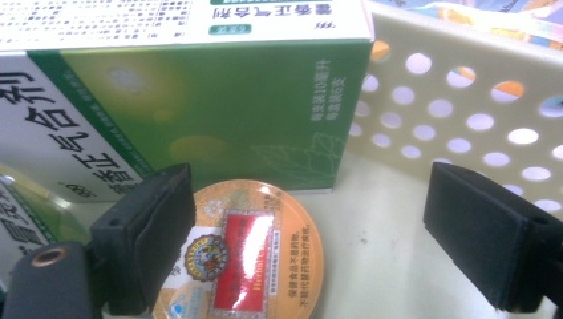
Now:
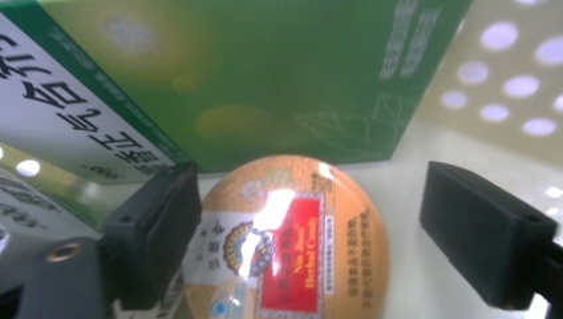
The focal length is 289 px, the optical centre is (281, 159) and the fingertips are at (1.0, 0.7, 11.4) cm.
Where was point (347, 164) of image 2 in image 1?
[296, 190]
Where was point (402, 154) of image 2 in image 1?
[343, 183]
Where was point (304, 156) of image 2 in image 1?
[258, 181]
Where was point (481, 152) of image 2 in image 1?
[406, 183]
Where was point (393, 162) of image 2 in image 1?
[335, 190]
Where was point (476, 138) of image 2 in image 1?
[401, 172]
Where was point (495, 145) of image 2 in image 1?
[416, 178]
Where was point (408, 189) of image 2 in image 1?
[347, 212]
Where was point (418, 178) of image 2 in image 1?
[357, 203]
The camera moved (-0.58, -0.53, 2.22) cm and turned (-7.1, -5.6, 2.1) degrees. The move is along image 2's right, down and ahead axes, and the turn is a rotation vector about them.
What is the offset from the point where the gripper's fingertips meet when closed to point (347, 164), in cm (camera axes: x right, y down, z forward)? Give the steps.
In image 1: (296, 190)
Lens distortion: small
Without the rotation = (296, 190) rotated by (7.1, 5.6, -2.1) degrees = (325, 153)
Shift in x = 325 - 347 = -22 px
Pixels from centre = 325 - 281 = 44 px
Depth = (focal length × move right - pixels from centre × move ahead) / shift = (289 × (-0.58) - 44 × 2.22) / (-22) = (-167.62 - 97.68) / (-22) = -265.3 / (-22) = 12.1 cm
Right of the camera = (x - centre x) × depth / focal length = (347 - 281) × 12.1 / 289 = 2.8 cm
Down from the camera = (y - centre y) × depth / focal length = (164 - 159) × 12.1 / 289 = 0.2 cm
From the fingertips = (right, down, depth) - fingertips = (2.8, 0.2, 12.1) - (1.0, 0.7, 11.4) = (1.8, -0.5, 0.7) cm
Between the fingers? maybe
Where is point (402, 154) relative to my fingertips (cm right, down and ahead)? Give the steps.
In image 1: (343, 183)
Lens distortion: small
Without the rotation = (343, 183) rotated by (7.1, 5.6, -2.1) degrees = (373, 144)
Shift in x = 373 - 402 = -29 px
Pixels from centre = 373 - 281 = 92 px
Depth = (focal length × move right - pixels from centre × move ahead) / shift = (289 × (-0.58) - 92 × 2.22) / (-29) = (-167.62 - 204.24) / (-29) = -371.86 / (-29) = 12.8 cm
Right of the camera = (x - centre x) × depth / focal length = (402 - 281) × 12.8 / 289 = 5.4 cm
Down from the camera = (y - centre y) × depth / focal length = (154 - 159) × 12.8 / 289 = -0.2 cm
From the fingertips = (right, down, depth) - fingertips = (5.4, -0.2, 12.8) - (1.0, 0.7, 11.4) = (4.4, -0.9, 1.4) cm
Between the fingers? no
